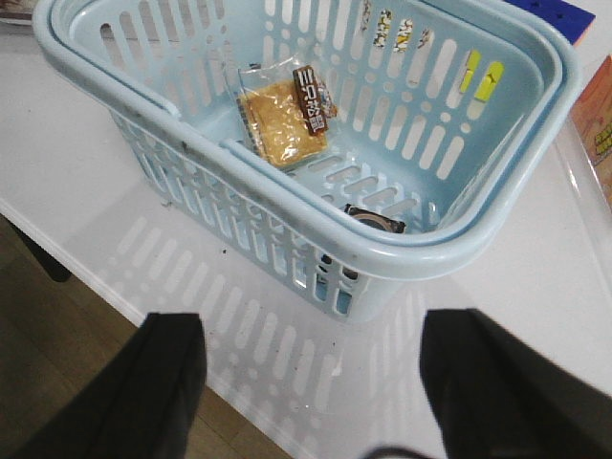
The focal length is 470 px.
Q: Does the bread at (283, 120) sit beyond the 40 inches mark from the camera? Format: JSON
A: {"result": false}
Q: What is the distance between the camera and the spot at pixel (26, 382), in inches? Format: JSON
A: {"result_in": 45}
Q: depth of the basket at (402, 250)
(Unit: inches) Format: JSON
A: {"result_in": 9}
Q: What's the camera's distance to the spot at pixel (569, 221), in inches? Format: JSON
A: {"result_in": 18}
